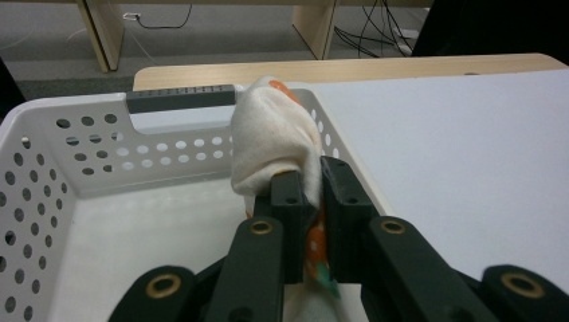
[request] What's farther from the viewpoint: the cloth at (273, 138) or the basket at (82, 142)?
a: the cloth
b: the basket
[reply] b
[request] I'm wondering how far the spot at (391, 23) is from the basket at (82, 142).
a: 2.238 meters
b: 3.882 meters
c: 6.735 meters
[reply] a
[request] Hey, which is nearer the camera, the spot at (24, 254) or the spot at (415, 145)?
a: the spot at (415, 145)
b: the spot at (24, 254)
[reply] b
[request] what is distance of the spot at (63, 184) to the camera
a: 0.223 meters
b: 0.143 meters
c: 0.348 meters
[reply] a
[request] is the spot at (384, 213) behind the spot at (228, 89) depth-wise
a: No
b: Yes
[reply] a
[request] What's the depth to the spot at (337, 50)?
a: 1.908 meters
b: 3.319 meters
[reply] a
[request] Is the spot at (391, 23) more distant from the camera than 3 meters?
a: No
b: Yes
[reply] a
